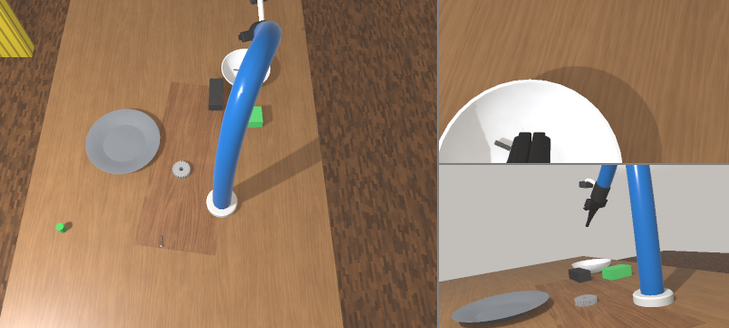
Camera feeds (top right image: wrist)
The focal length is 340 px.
Q: What is the distance between the camera and the spot at pixel (715, 132) in centimeters? Digits only.
A: 36.6
Q: Estimate how far from the lens the bowl seen at (573, 158) is. Answer in centimeters. Digits only.
A: 33.2
Q: Let me know the depth of the bolt seen at (503, 145). Answer in centimeters. Digits only.
A: 32.1
Q: The spot at pixel (626, 156) — depth in centimeters? Digits only.
A: 34.5
Q: Tell me if the spot at pixel (571, 72) is nearer to the camera than 60 centimeters.
A: yes
Q: Camera distance of the spot at pixel (650, 123) in centimeters? Digits only.
A: 35.9
Q: Depth of the spot at pixel (586, 37) from the viewer in centimeters? Digits only.
A: 37.9
Q: need distance the bolt seen at (503, 145) to the bowl seen at (573, 158)
Answer in centimeters. Digits only.
A: 7.0
